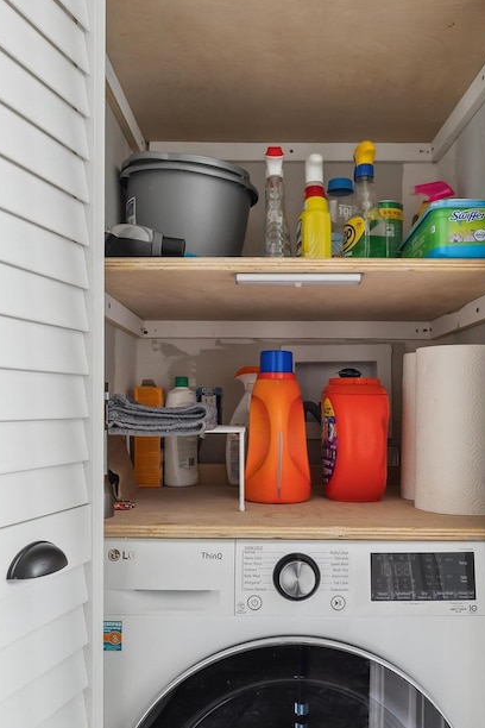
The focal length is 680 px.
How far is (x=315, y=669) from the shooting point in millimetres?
1090

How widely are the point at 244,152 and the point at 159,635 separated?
123 centimetres

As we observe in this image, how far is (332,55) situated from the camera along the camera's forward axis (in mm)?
1391

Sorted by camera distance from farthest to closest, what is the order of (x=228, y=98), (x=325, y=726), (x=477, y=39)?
(x=228, y=98)
(x=477, y=39)
(x=325, y=726)

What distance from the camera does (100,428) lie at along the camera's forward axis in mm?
1113

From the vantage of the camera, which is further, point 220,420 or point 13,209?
point 220,420

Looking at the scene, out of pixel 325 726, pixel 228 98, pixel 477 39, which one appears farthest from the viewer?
pixel 228 98

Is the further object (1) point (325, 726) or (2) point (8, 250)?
(1) point (325, 726)

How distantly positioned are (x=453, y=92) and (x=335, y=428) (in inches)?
31.3

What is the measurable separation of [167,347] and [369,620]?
0.93 meters

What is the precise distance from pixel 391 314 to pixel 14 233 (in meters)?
1.06

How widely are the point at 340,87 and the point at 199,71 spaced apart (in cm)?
31

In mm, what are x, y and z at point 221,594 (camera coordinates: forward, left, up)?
(1122, 34, -384)

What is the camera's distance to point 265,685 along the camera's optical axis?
1.09 m

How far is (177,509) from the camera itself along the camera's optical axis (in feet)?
4.28

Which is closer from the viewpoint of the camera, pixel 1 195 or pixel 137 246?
pixel 1 195

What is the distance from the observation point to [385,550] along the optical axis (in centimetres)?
113

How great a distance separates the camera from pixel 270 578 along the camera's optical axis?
3.67 ft

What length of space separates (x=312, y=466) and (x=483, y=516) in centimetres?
59

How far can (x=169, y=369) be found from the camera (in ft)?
5.90

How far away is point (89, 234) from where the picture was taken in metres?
1.11

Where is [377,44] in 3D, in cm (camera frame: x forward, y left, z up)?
(135, -27, 62)

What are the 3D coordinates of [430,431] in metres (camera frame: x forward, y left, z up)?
(1.25, -0.35, -0.13)
